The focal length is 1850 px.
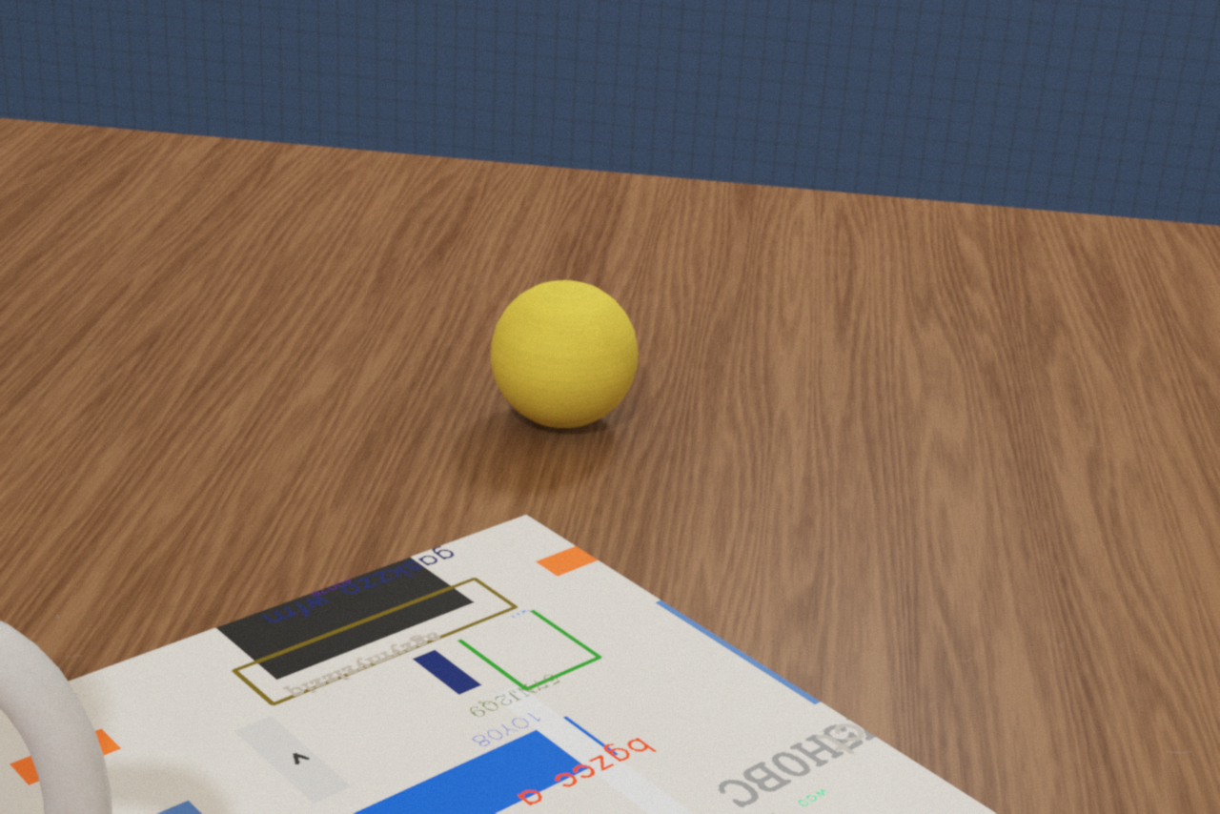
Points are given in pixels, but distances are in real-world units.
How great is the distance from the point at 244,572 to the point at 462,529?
0.193 feet

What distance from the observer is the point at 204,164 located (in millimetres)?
737

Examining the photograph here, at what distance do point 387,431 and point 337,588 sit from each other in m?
0.118

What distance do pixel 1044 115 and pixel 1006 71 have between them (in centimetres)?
8.6

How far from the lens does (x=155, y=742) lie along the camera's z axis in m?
0.366

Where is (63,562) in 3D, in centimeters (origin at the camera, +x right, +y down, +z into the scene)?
(-13.6, 3.9, 45.9)

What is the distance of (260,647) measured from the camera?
1.306 ft

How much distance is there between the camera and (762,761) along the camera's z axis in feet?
1.217

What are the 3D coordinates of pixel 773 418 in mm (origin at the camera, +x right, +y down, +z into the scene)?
(49, 4, 555)

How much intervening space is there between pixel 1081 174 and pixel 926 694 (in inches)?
95.51

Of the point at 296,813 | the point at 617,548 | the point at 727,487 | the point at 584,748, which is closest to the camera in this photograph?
the point at 296,813

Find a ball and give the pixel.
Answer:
[564, 354]

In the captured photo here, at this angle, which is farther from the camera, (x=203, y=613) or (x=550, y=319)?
(x=550, y=319)

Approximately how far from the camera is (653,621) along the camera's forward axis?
41.6cm

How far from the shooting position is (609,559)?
475 millimetres

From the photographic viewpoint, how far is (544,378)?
51.7 cm

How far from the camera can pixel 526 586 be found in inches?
16.79

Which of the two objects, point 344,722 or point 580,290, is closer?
point 344,722
